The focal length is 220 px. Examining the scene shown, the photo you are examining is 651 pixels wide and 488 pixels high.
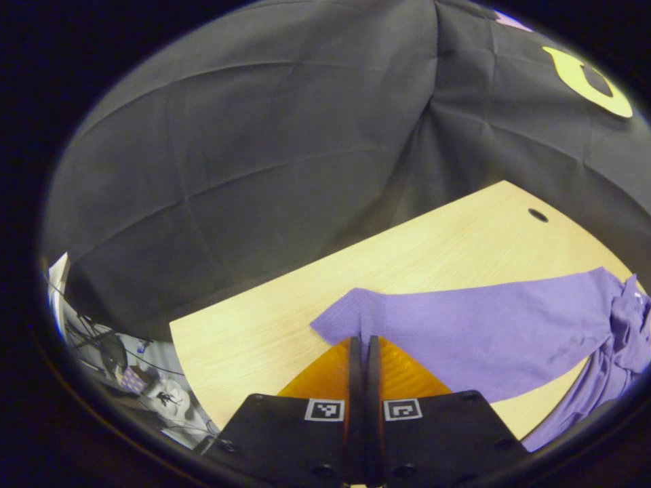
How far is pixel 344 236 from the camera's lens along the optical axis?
954 mm

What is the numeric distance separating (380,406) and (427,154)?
1035 millimetres

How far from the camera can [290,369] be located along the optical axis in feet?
0.460

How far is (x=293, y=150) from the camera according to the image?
0.621 m

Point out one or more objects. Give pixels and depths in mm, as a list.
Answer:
- pale wooden counter (445, 237): 253 mm

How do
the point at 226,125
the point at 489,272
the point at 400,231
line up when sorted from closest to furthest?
the point at 489,272
the point at 400,231
the point at 226,125

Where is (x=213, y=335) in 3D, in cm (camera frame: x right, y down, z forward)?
(-10.8, 9.4, 16.6)

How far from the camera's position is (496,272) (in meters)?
0.198

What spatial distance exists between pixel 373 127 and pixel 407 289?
744 mm

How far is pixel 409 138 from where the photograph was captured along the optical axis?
2.606ft

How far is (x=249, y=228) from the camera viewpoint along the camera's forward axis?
702mm

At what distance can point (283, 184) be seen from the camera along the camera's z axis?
0.675m

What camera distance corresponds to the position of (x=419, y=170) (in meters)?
0.905

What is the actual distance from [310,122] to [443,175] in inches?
24.19

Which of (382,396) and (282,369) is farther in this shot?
(282,369)

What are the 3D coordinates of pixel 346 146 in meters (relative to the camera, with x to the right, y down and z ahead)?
(0.059, -0.392, 0.693)

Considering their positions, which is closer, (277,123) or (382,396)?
(382,396)

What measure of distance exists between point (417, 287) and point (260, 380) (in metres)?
0.172
